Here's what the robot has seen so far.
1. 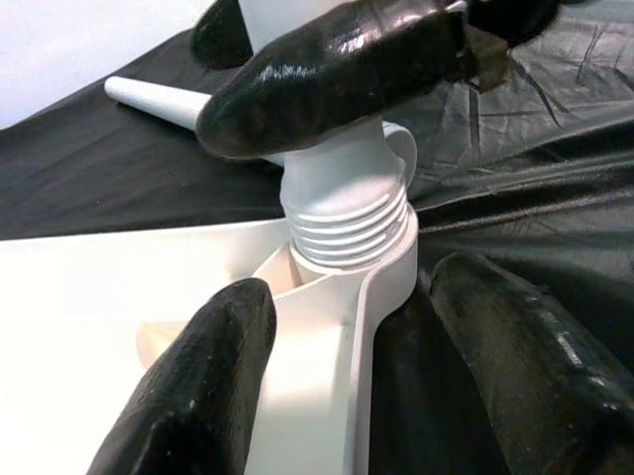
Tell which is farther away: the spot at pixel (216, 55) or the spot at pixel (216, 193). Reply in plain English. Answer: Farther: the spot at pixel (216, 193)
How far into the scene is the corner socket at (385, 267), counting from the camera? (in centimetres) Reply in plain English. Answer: About 14.6 cm from the camera.
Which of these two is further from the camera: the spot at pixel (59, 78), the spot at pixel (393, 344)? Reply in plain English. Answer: Farther: the spot at pixel (59, 78)
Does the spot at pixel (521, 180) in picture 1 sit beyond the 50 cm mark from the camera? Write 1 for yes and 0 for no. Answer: 0
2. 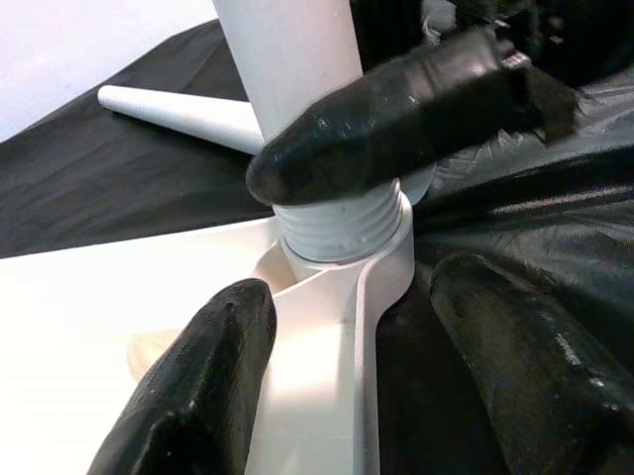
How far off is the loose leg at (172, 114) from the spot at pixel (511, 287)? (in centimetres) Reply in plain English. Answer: Just about 27.8 cm.
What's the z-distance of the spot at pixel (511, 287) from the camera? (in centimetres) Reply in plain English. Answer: The depth is 7.6 cm.
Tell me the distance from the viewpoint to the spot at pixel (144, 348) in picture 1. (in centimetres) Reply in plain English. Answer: About 15.5 cm.
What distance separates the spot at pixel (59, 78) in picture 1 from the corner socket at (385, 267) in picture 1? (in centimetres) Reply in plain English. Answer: Estimated: 57.9 cm.
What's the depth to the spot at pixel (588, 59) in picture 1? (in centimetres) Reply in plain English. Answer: That's 26.8 cm.
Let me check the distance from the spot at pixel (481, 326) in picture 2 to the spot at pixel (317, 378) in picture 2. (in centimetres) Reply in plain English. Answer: 6.8 cm or so.
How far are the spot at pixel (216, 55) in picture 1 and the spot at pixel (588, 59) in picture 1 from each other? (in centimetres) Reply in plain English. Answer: My estimate is 25.2 cm.
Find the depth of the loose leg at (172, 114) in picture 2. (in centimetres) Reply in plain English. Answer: It's about 29.1 cm away.
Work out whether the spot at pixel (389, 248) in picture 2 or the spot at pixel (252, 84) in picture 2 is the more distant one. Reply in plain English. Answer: That would be the spot at pixel (389, 248) in picture 2.
